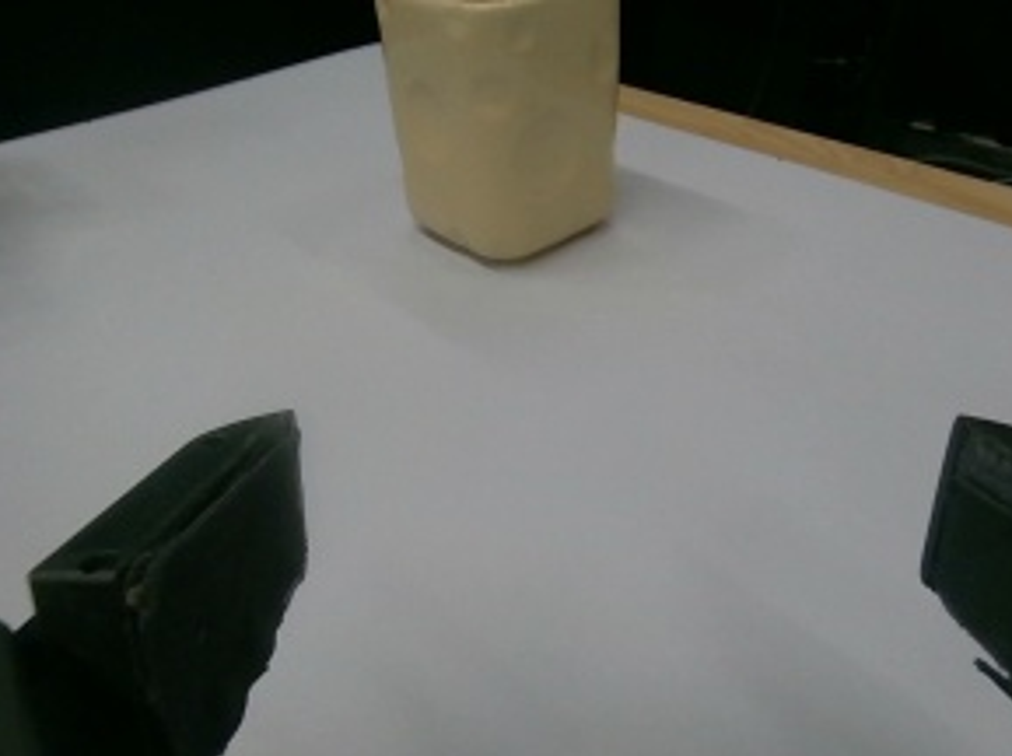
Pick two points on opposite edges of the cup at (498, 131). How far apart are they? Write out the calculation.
True size ≈ 9.7 cm
Opposite edges: (397, 131), (614, 131)
Apparent size = 614 - 397 = 217 px
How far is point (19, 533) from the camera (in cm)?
23.8
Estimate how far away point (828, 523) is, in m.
0.227
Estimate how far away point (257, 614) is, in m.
0.080
